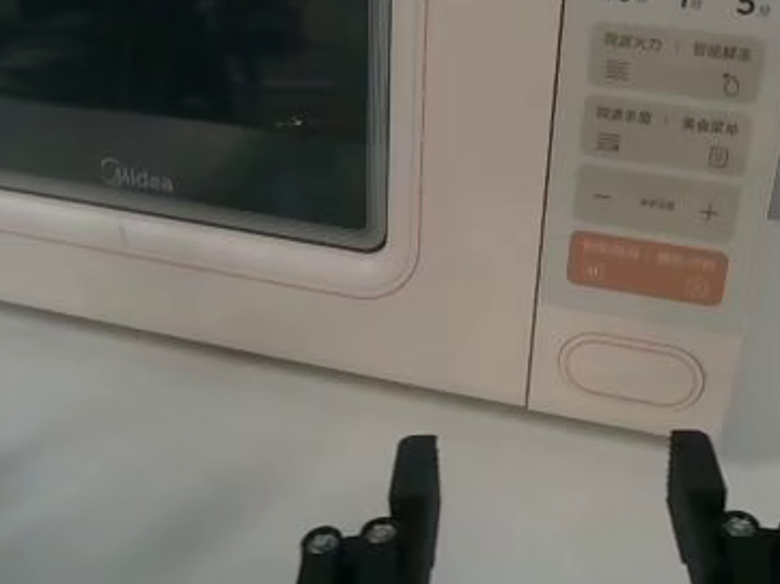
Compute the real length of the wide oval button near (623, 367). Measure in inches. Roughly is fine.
2 in
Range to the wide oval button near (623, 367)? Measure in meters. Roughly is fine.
0.34 m
